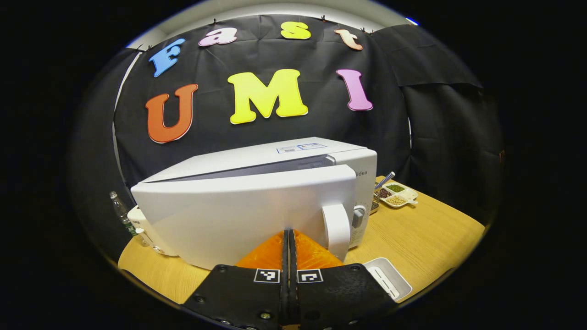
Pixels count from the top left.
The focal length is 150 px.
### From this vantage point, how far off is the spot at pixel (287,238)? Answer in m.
0.118 m

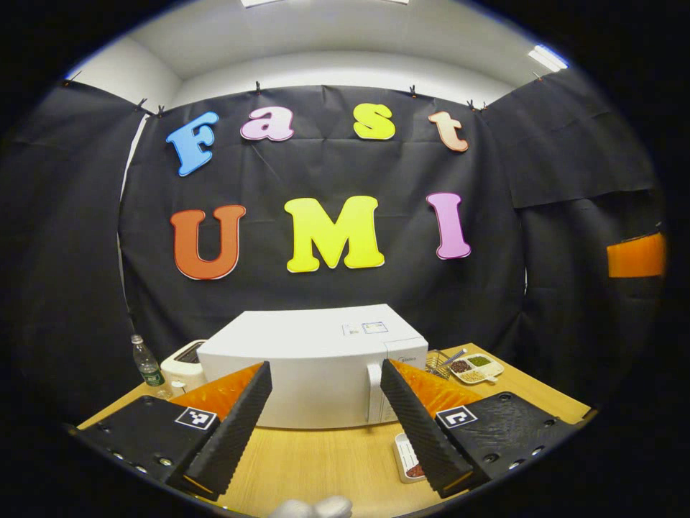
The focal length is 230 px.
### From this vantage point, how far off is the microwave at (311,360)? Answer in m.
0.315 m

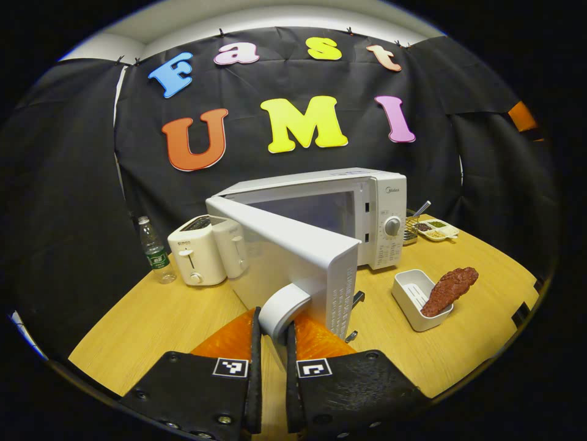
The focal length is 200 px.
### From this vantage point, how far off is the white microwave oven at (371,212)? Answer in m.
0.391 m

